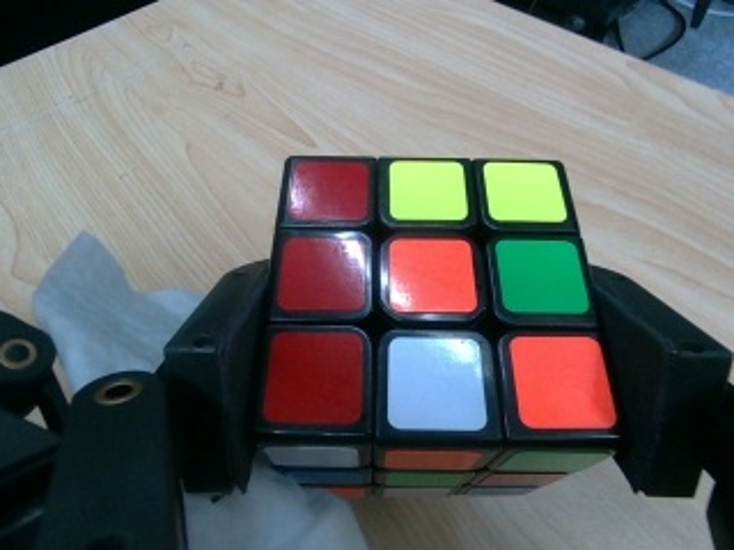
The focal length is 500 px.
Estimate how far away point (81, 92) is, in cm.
32.5
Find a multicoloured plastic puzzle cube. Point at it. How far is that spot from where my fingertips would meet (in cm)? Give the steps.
Where the fingertips would meet: pixel (409, 313), depth ≈ 11.2 cm
Multicoloured plastic puzzle cube: pixel (436, 390), depth ≈ 6.7 cm
Forward = object depth - fingertip depth = 6.7 - 11.2 = -4.5 cm
Right of the fingertips ≈ 0.0 cm
Down from the fingertips ≈ 0.7 cm
Total distance = sqrt(forward^2 + right^2 + down^2) = sqrt((-4.5)^2 + 0.0^2 + 0.7^2) = 4.6 cm
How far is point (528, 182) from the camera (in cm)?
8.7
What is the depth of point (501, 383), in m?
0.068
